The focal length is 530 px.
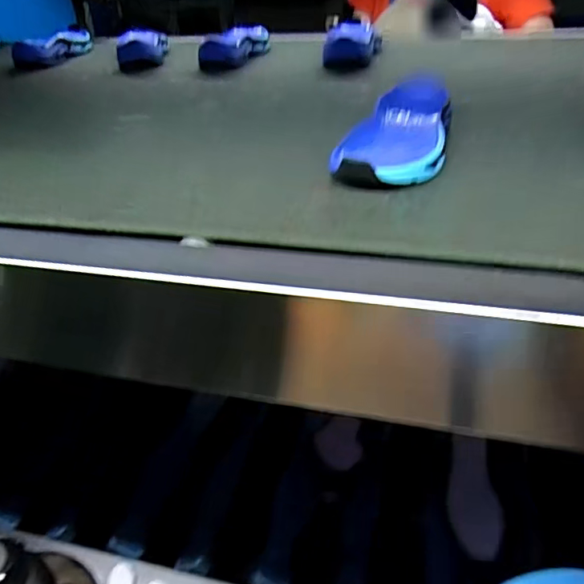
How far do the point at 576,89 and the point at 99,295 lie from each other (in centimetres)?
57.1

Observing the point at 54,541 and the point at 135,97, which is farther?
the point at 135,97

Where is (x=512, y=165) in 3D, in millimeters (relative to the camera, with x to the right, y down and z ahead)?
(188, -108, 449)

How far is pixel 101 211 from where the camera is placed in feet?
1.380

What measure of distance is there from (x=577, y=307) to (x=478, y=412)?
0.415m

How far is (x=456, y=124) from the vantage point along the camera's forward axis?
52.7 cm

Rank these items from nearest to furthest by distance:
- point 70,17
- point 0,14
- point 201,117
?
point 201,117 → point 0,14 → point 70,17

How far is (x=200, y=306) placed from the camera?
1.880 feet

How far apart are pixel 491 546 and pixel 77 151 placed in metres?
0.643

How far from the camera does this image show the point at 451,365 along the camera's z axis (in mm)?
679

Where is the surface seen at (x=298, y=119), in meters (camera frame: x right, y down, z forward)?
(0.007, -0.189, 0.573)

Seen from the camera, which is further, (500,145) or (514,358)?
(514,358)

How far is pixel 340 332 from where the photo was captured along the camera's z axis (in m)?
0.706

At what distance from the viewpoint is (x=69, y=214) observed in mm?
420

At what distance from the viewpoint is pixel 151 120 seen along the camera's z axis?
62.0cm

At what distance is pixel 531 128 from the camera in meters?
0.506

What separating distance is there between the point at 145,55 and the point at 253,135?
37.7 cm

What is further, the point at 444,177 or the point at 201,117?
the point at 201,117

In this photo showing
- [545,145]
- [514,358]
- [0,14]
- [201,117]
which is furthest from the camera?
[0,14]

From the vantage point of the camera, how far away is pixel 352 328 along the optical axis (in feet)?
2.335

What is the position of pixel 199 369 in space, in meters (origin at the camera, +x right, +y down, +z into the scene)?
(-0.103, 0.086, 0.582)

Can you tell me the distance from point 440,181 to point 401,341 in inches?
12.14

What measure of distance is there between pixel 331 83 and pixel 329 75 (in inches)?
1.91
